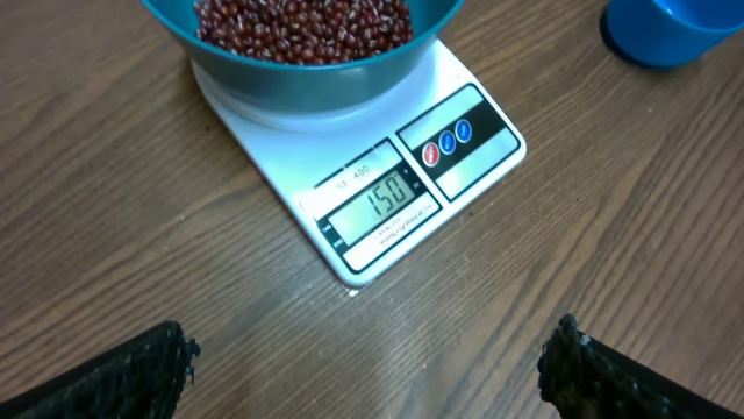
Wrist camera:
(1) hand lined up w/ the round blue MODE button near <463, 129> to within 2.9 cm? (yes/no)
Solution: no
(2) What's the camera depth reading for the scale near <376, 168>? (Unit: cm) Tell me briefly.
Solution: The scale sits about 22.8 cm away.
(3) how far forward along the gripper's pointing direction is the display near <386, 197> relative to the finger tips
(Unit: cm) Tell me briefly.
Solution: Still 13.5 cm.
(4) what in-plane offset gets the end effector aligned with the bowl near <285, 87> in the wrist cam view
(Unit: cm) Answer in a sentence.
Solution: Move the gripper 3.8 cm to the left and 4.8 cm up.
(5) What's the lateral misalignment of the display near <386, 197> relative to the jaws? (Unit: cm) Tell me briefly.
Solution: About 0.8 cm to the right, I think.
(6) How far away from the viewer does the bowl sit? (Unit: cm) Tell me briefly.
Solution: Depth: 16.6 cm.
